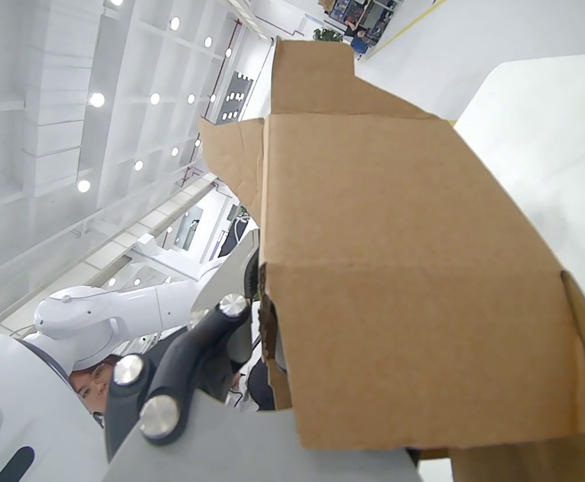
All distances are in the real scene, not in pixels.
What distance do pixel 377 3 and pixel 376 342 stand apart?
5.350 metres

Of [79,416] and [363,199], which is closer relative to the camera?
[363,199]

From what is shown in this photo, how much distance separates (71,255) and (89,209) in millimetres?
863

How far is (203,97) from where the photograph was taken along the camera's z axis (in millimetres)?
5867

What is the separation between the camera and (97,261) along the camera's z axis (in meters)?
4.868

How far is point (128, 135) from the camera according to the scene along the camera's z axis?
4.656 metres

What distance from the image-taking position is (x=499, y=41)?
1.389 meters

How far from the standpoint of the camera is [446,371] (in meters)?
0.057

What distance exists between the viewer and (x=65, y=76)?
3401 millimetres

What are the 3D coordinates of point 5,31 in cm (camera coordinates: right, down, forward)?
(-341.1, -247.2, 262.4)

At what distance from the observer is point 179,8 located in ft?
13.901

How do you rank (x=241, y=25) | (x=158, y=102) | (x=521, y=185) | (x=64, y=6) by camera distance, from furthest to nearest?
(x=241, y=25) > (x=158, y=102) > (x=64, y=6) > (x=521, y=185)

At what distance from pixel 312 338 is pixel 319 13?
5.673 meters

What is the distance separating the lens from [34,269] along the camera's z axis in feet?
13.088

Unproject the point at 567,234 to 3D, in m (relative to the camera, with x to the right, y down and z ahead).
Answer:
(0.255, -0.005, 0.247)

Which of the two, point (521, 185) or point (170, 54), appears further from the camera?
point (170, 54)

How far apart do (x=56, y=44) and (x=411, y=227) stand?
5050 mm
